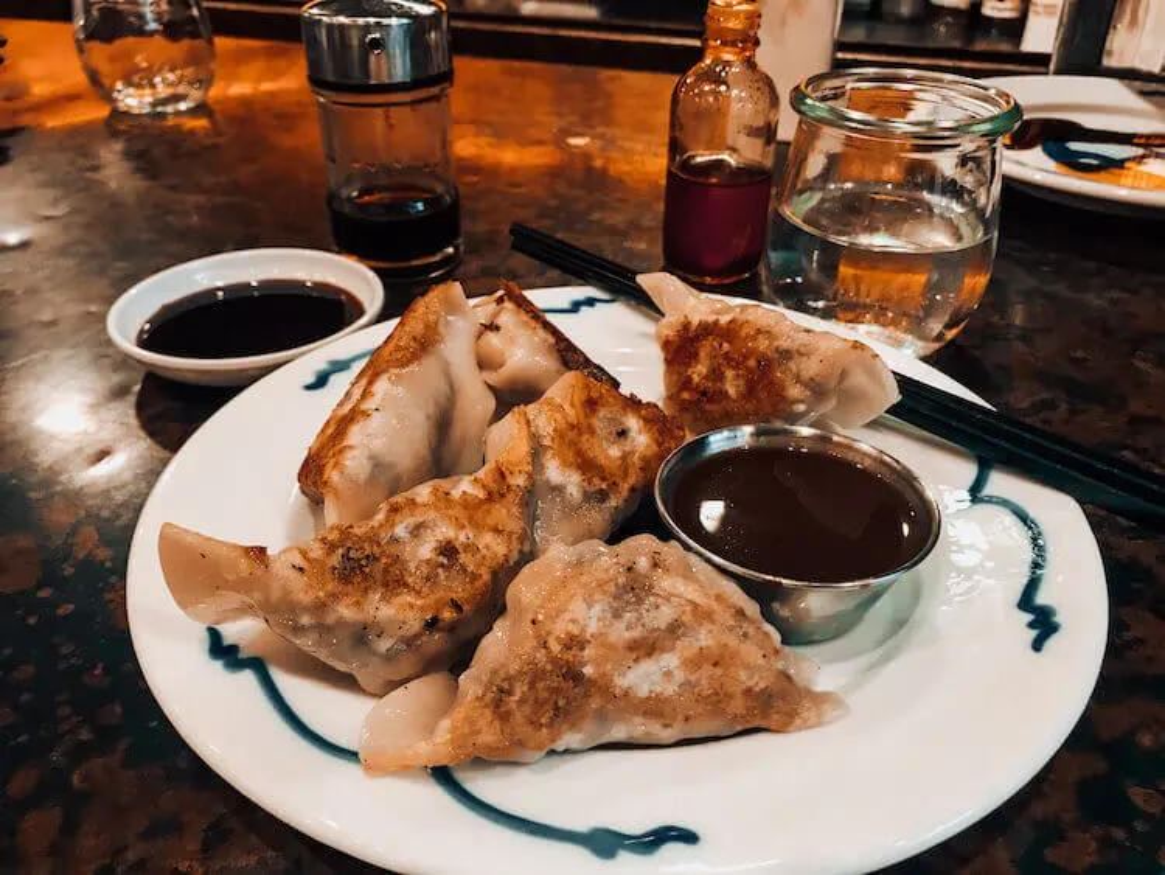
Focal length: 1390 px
The vector from the clear glass tumbler at <890, 202> to the small white sauce dish at <233, 274> has a length of 9.0 inches.
The stack of dumplings at <490, 540> has a width of 5.3 inches.
Between the clear glass tumbler at <890, 202> and the stack of dumplings at <490, 540>, the one that comes first in depth is the stack of dumplings.
The physical width of the clear glass tumbler at <890, 202> comes out to 3.4 inches.
Relative to the camera, the small white sauce dish at <233, 274> sits at a depth of 19.5 inches.
